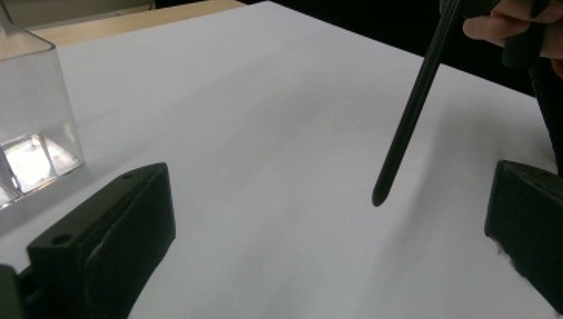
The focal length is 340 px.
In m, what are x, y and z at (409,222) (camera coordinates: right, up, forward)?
(0.094, -0.046, 0.242)

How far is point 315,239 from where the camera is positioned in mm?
219

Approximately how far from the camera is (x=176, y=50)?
0.400 metres

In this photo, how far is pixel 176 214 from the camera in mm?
218

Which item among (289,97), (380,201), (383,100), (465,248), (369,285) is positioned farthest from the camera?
(383,100)

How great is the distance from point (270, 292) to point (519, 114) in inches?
15.92

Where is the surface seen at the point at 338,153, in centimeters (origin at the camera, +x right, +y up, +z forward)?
(5.1, 0.6, 29.5)

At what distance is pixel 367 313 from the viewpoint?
0.185m

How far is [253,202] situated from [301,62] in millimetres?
252

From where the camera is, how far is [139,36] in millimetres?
413

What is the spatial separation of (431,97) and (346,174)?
210 mm

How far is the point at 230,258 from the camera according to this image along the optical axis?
20.0 cm

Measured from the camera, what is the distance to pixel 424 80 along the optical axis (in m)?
0.145

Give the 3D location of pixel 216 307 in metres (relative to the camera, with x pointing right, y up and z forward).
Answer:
(-0.033, -0.077, 0.177)

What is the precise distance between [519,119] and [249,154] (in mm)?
350

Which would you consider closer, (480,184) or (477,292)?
(477,292)

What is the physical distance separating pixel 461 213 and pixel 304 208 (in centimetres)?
12.8

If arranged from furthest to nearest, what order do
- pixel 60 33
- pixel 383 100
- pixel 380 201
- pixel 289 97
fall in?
1. pixel 60 33
2. pixel 383 100
3. pixel 289 97
4. pixel 380 201

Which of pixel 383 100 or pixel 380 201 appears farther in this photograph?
pixel 383 100

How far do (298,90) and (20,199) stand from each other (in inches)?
10.29

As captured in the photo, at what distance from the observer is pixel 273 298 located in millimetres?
185

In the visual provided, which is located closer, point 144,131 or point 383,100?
point 144,131

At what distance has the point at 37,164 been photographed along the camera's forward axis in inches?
8.12
